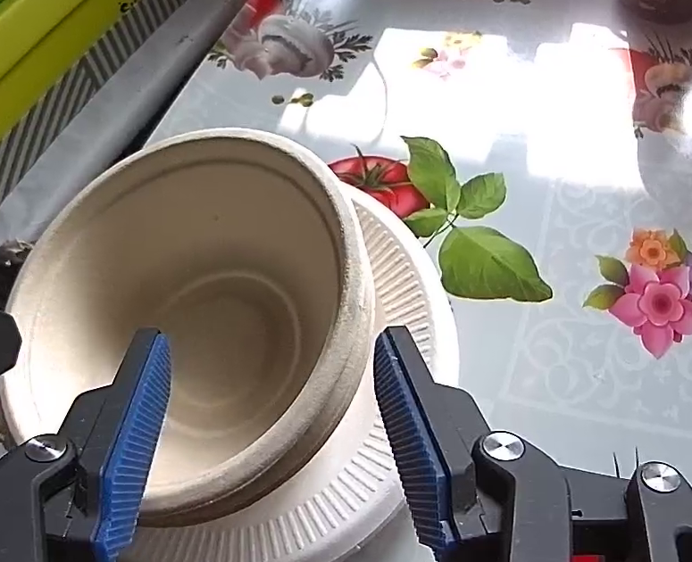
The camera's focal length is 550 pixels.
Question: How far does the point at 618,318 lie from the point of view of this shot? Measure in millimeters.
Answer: 200

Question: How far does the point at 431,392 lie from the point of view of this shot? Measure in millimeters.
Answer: 103

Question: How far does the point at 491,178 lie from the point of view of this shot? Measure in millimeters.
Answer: 250

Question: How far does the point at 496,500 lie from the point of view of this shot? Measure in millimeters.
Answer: 80

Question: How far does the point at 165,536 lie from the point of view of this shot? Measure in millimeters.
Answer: 174

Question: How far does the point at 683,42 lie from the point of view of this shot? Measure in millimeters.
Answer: 267

